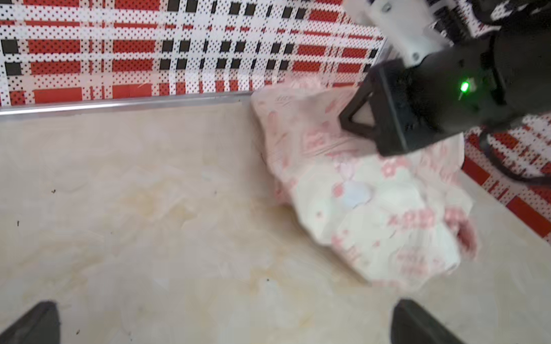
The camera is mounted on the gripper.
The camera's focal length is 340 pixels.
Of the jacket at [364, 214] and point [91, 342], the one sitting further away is the jacket at [364, 214].
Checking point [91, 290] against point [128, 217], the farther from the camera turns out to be point [128, 217].
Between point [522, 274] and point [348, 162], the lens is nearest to point [348, 162].
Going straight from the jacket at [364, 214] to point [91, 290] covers 27 cm.
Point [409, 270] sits 36 cm from the camera.
